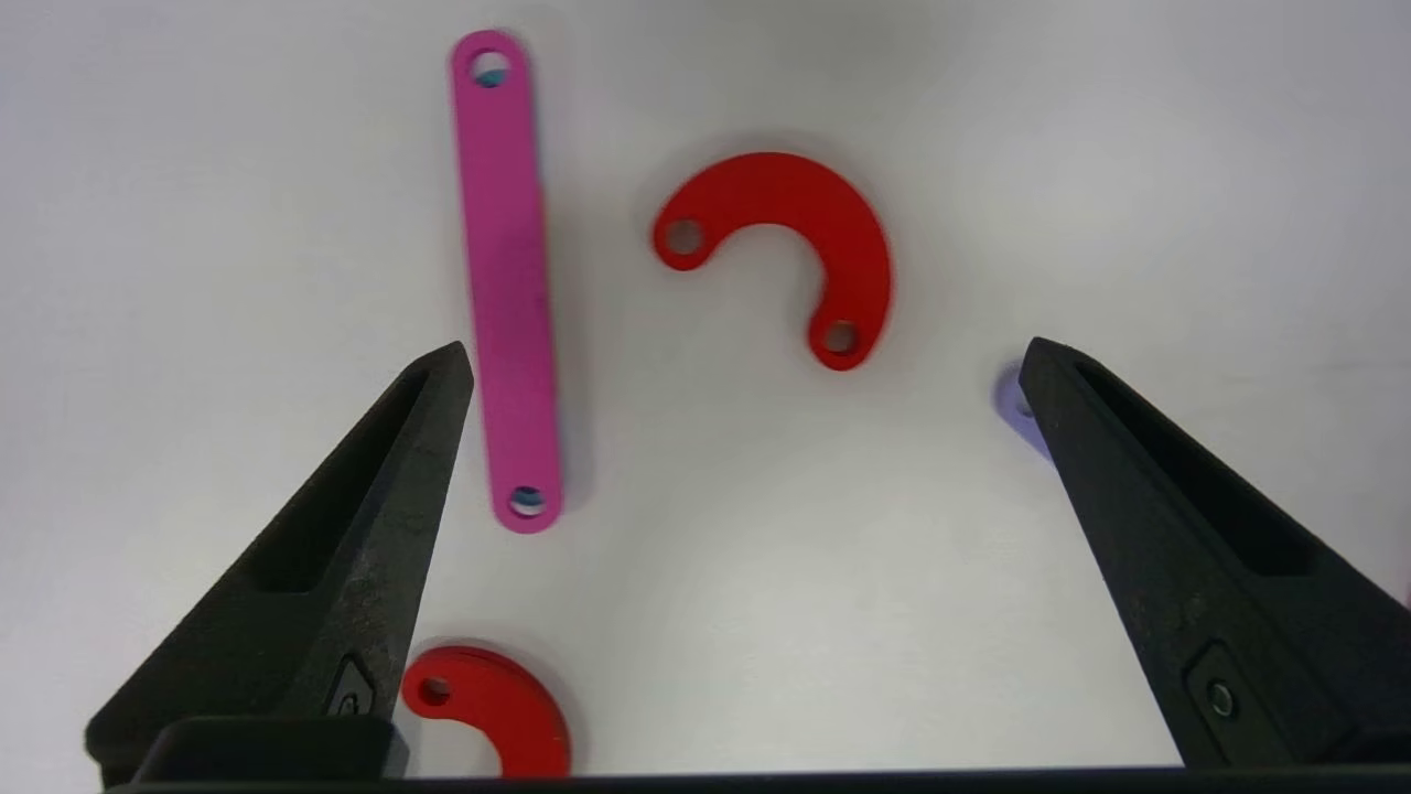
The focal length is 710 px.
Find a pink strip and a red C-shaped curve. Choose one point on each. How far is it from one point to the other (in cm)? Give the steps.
Pink strip: at (502, 202), depth ≈ 18.6 cm
Red C-shaped curve: at (766, 185), depth ≈ 18.6 cm
Difference in the image plane ≈ 6.9 cm
Depth difference = 18.6 − 18.6 = 0.0 cm
Straight-line distance = √(difference in the image plane² + depth difference²) = √(6.9² + 0.0²) = 6.9 cm
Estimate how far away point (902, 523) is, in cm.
20.8
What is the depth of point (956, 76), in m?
0.19
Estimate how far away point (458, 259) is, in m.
0.20
